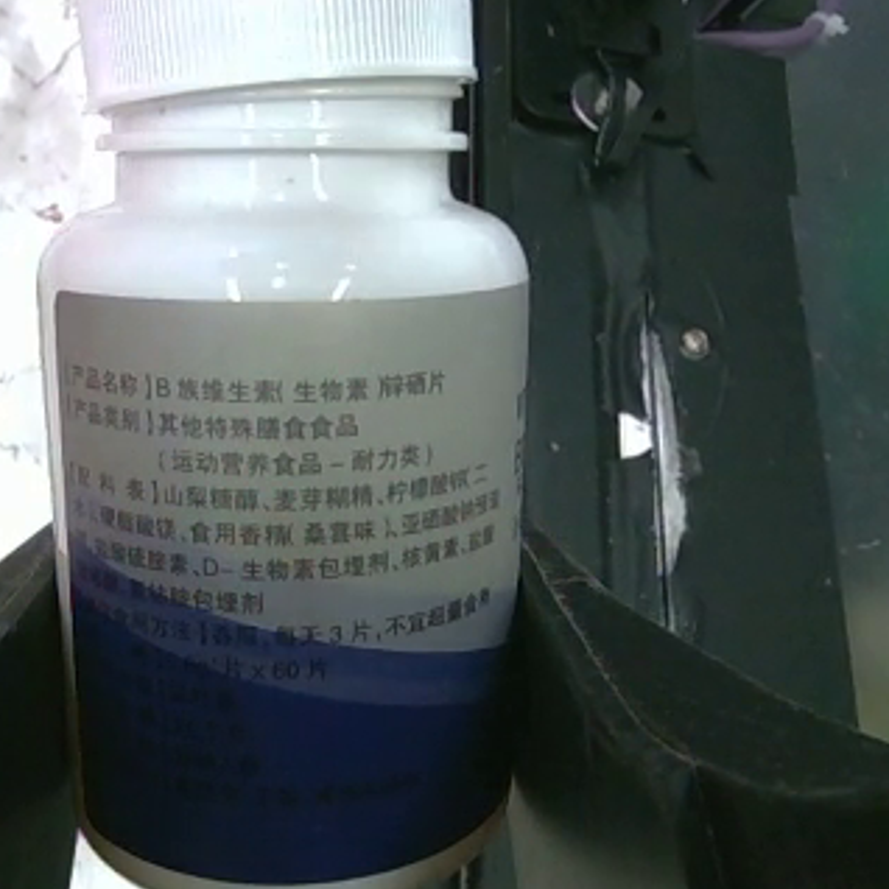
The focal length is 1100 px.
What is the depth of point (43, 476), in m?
0.320
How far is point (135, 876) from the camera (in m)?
0.109
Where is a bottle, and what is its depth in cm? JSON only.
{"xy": [286, 336], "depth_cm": 9.0}
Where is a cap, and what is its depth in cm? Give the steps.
Position in the image: (317, 6)
Opposite edges: (83, 33), (470, 1)
Span in the image = √((470 - 83)² + (33 - 1)²) = 388 px
Physical span ≈ 3.5 cm
Distance = focal length × physical span / span in the image = 1100 × 3.5 / 388 = 9.9 cm
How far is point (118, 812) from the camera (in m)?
0.108
